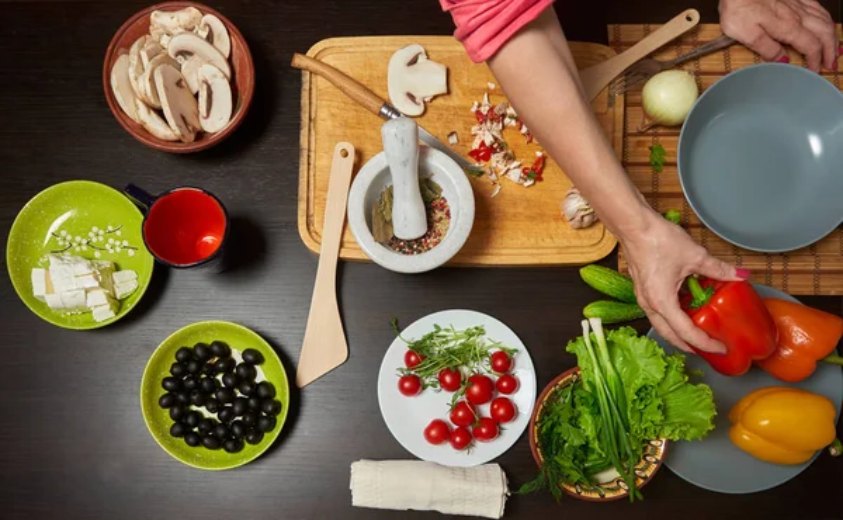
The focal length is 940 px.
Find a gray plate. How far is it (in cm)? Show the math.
Position in the image: (718, 446)
Endpoints: (700, 486), (795, 300)
Size in pixels = sqrt((795 - 700)^2 + (486 - 300)^2) = 209 px
True size: about 23.8 cm
Distance from the camera = focal length * true size / size in pixels = 940 * 23.8 / 209 = 107.0 cm
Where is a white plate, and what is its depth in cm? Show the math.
Position in the image: (439, 402)
Endpoints: (384, 420), (531, 361)
Size in pixels = sqrt((531 - 384)^2 + (420 - 361)^2) = 158 px
True size: about 18.3 cm
Distance from the camera = focal length * true size / size in pixels = 940 * 18.3 / 158 = 108.9 cm
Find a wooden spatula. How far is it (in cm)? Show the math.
Position in the image: (326, 280)
Endpoints: (312, 381), (343, 142)
Size in pixels = sqrt((343 - 312)^2 + (381 - 142)^2) = 241 px
True size: about 28.0 cm
Distance from the camera = focal length * true size / size in pixels = 940 * 28.0 / 241 = 109.2 cm
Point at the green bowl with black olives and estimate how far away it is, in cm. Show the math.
Position in the image: (215, 395)
Endpoints: (156, 349), (273, 442)
Size in pixels = sqrt((273 - 156)^2 + (442 - 349)^2) = 149 px
True size: about 16.8 cm
Distance from the camera = focal length * true size / size in pixels = 940 * 16.8 / 149 = 106.0 cm
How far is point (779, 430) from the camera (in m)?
1.02
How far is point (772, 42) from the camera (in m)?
1.14
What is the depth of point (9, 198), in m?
1.13
